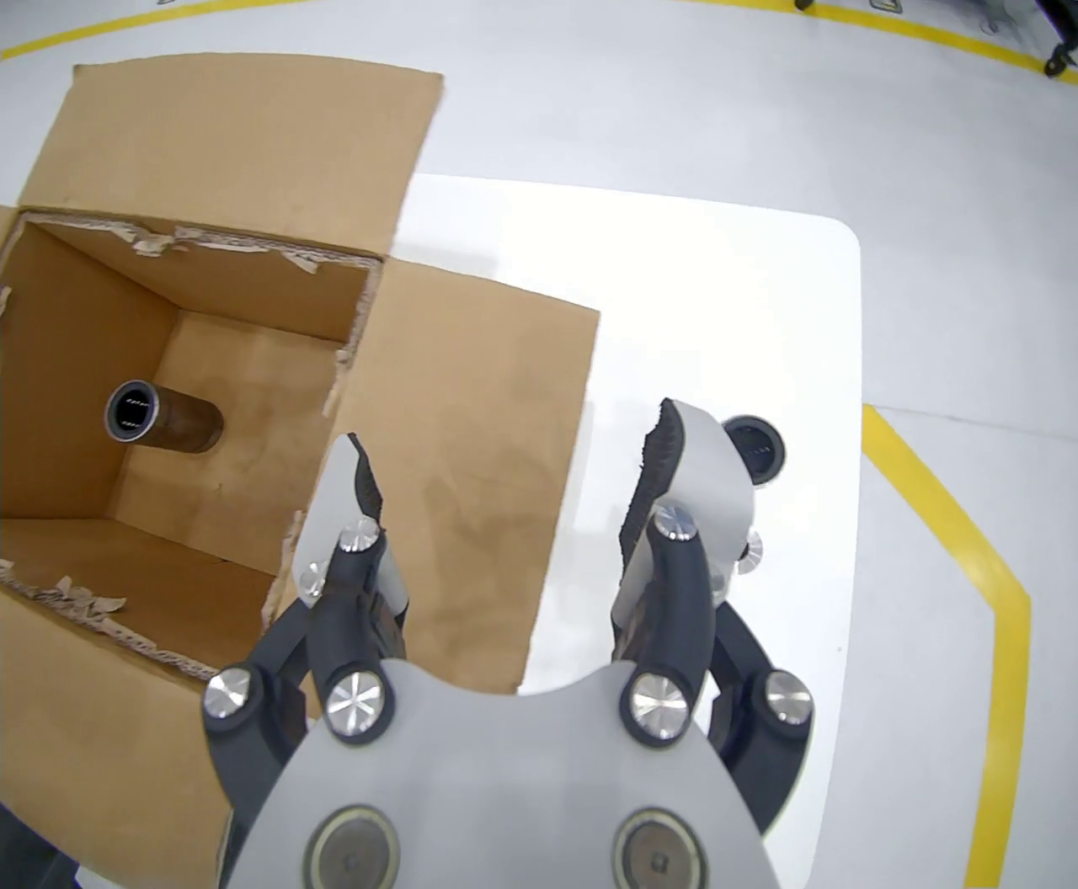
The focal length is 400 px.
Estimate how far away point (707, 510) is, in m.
0.09
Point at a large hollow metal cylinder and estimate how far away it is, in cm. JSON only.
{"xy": [147, 415], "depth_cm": 29.7}
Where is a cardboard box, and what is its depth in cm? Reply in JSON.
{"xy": [200, 236], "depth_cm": 23.1}
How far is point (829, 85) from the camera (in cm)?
112.6
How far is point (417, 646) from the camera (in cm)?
18.0
